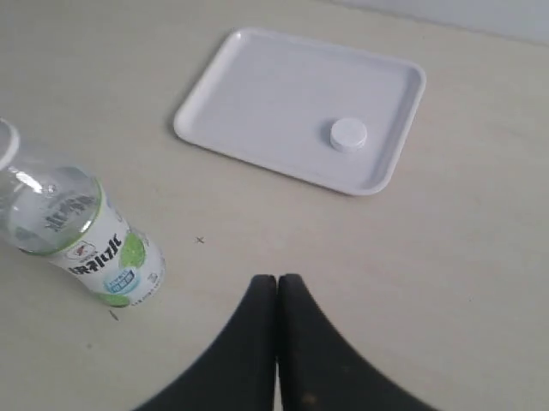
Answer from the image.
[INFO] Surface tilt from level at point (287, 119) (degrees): 0°
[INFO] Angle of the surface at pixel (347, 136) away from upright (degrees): 89°
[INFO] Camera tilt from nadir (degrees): 27°
